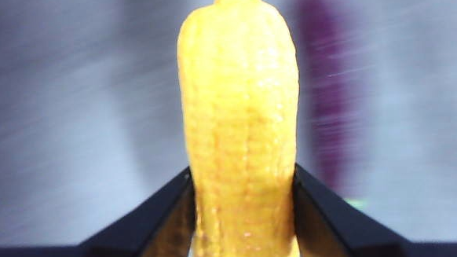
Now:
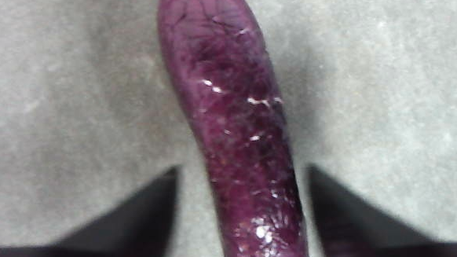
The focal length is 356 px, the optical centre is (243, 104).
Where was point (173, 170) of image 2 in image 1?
on the gripper
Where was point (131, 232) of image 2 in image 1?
on the gripper
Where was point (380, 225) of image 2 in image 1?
on the gripper
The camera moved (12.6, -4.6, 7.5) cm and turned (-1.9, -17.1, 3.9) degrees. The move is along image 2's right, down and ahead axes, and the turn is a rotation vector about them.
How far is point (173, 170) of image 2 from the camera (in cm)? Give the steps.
Same point in image 1: it moves with the camera, so can't triangulate
Estimated depth ≈ 12.6 cm
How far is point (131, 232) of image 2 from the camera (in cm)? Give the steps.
Same point in image 1: it moves with the camera, so can't triangulate
Estimated depth ≈ 8.9 cm
